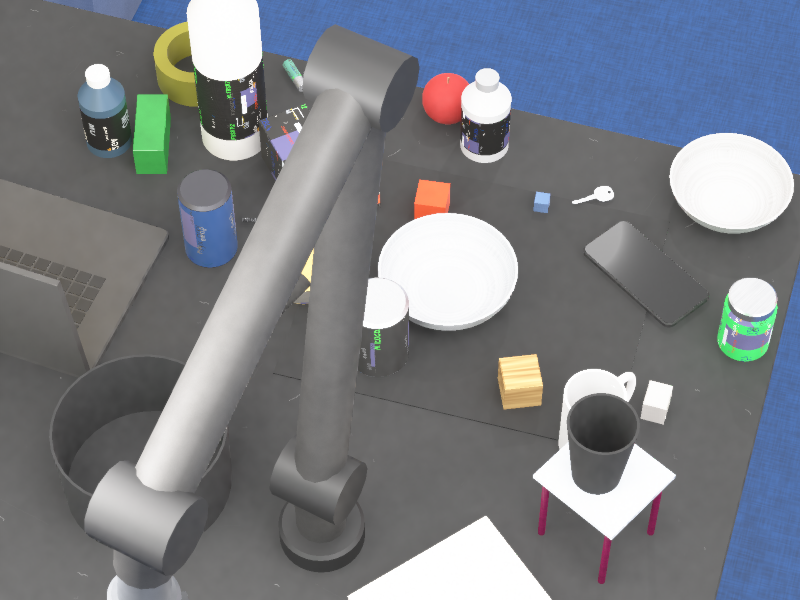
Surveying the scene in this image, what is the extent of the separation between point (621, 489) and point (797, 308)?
1.376 m

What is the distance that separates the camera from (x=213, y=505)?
2.381m

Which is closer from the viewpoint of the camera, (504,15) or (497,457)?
(497,457)

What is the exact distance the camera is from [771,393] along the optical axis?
3.475 meters

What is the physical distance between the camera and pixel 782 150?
378.0 cm

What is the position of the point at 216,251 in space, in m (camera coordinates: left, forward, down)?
(0.227, 2.594, -0.060)

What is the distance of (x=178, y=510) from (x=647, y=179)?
42.96 inches

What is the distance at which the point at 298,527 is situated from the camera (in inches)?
92.85

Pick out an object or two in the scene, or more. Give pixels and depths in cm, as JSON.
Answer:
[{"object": "block", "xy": [542, 202], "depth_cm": 265.6}, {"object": "can", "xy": [207, 218], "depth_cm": 253.7}]

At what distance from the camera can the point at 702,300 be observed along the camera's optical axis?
8.461 ft

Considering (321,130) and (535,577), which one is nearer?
(321,130)

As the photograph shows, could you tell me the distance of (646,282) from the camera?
2.595m

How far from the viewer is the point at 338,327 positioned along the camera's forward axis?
6.871 ft

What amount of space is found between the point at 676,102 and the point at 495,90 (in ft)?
4.183

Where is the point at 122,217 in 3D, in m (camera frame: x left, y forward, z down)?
(0.352, 2.655, -0.105)

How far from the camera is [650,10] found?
3.983m

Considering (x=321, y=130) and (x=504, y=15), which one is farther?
(x=504, y=15)

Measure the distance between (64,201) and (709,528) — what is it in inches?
35.99
